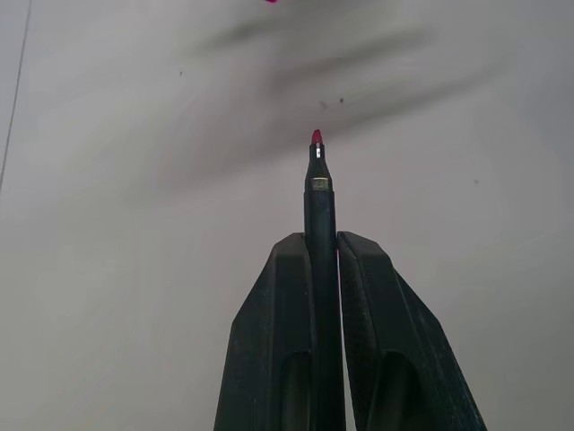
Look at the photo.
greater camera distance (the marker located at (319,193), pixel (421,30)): pixel (421,30)
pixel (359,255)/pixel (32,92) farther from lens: pixel (32,92)
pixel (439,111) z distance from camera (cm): 16.6
